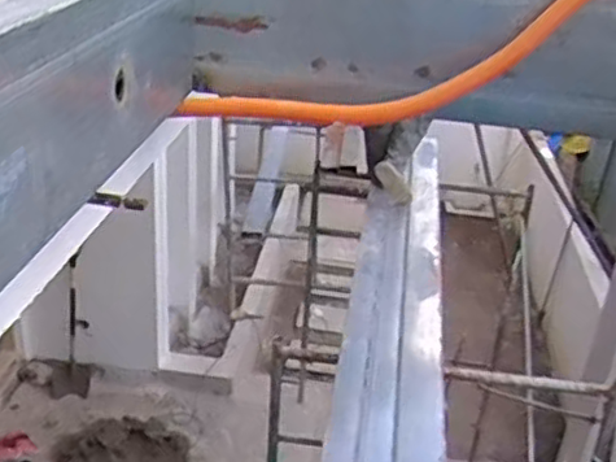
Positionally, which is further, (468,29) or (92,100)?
(468,29)

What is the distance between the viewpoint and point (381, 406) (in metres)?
2.721

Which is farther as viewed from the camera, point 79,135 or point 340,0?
point 340,0

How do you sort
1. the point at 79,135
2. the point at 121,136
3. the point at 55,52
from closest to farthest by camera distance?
the point at 55,52 < the point at 79,135 < the point at 121,136

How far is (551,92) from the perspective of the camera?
0.845m

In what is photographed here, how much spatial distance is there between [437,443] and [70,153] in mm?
2042

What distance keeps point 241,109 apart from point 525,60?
29.1cm

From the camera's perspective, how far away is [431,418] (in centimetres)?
257.0

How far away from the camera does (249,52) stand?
33.59 inches

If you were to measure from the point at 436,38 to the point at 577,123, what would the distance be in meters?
0.191

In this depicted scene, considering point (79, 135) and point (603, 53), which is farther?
point (603, 53)

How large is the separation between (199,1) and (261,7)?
66 millimetres

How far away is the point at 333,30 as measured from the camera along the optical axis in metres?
0.826

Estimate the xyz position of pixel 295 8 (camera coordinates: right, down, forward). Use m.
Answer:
(-0.014, -0.228, 0.824)

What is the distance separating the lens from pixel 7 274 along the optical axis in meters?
0.474

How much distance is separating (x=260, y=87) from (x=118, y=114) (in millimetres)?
252

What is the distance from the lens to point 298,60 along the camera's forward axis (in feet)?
2.778

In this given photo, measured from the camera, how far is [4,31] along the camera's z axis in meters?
0.443

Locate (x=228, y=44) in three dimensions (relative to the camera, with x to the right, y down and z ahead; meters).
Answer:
(-0.085, -0.198, 0.853)

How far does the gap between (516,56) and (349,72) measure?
0.557ft

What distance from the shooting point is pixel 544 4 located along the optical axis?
810mm

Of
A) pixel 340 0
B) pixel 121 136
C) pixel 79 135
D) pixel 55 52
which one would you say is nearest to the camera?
pixel 55 52

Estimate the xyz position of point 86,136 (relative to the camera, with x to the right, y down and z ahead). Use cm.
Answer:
(-16.4, -6.9, 58.4)
